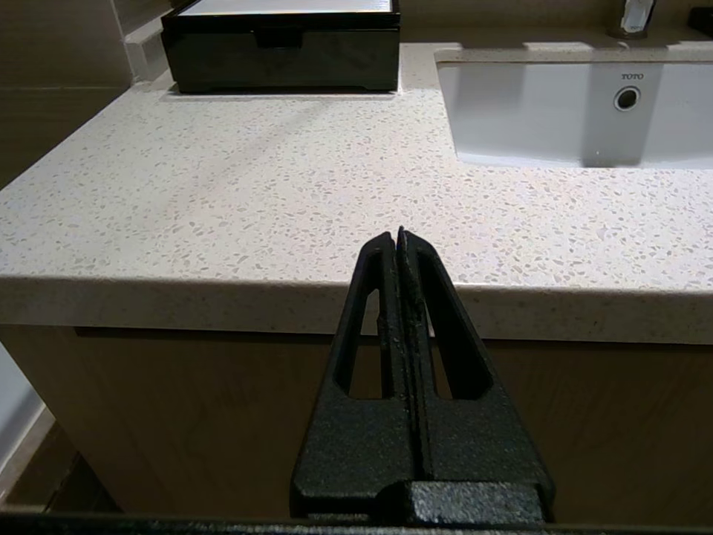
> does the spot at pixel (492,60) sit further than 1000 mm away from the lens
No.
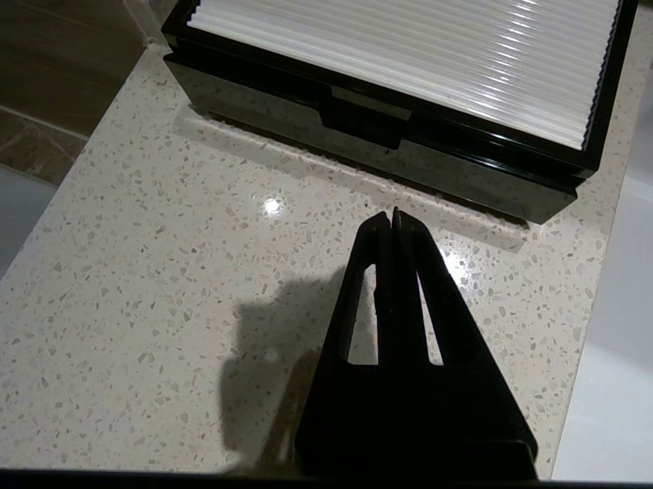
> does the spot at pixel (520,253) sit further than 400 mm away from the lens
No.
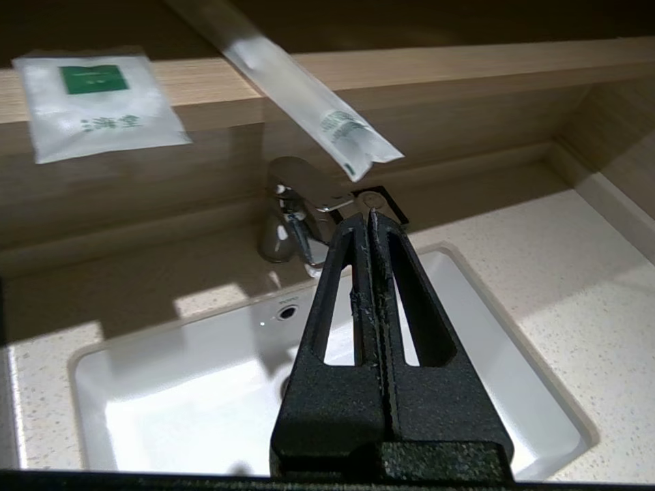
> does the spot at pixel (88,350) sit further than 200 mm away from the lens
Yes.
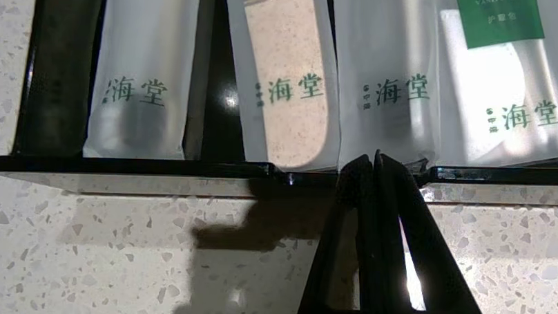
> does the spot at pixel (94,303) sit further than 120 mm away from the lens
Yes.
